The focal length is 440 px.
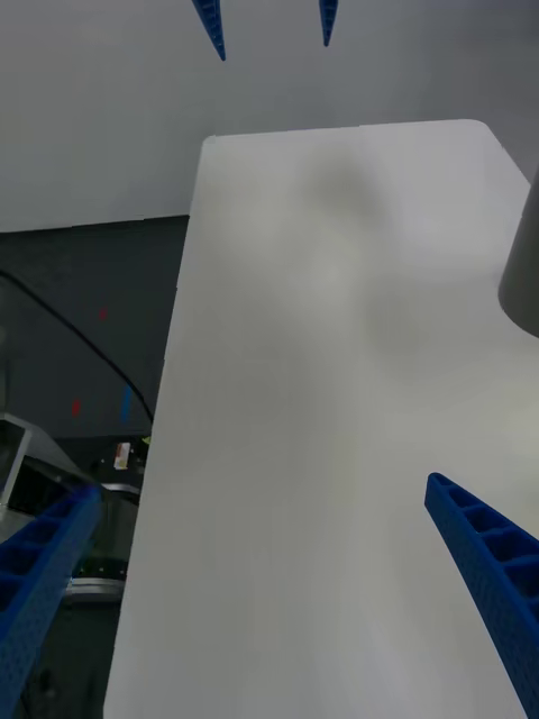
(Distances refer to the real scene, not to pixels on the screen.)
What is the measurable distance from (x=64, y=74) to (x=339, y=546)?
184.8 cm

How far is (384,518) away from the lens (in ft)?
1.389

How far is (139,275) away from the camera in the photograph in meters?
1.876

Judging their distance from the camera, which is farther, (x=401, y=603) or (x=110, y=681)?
(x=401, y=603)

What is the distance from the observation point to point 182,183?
191.7 centimetres

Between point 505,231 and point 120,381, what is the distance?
123.3cm

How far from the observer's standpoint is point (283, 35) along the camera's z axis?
4.868 ft

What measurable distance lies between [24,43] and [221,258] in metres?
1.445

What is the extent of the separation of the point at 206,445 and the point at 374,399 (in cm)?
19.9

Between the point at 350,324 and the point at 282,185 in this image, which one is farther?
the point at 282,185

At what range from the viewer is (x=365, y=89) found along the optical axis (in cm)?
163.1

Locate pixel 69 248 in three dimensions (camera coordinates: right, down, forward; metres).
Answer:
(-0.900, -0.525, 2.016)

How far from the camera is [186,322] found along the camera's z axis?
0.593 meters

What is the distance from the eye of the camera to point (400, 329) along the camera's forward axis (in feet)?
1.893

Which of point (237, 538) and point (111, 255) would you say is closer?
point (237, 538)

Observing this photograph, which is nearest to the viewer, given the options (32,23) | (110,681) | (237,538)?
(110,681)

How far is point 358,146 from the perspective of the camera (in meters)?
0.895

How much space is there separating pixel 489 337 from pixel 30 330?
5.388 feet

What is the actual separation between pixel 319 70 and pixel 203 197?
113.3 centimetres

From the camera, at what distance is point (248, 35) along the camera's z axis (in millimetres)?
1483

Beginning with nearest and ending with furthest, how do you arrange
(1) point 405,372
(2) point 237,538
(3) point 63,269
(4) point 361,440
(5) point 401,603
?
(5) point 401,603 → (2) point 237,538 → (4) point 361,440 → (1) point 405,372 → (3) point 63,269

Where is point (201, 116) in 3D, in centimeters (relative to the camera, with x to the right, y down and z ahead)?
(-24.6, -95.5, 169.5)

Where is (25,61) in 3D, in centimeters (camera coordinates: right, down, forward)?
(-84.1, -105.9, 153.0)
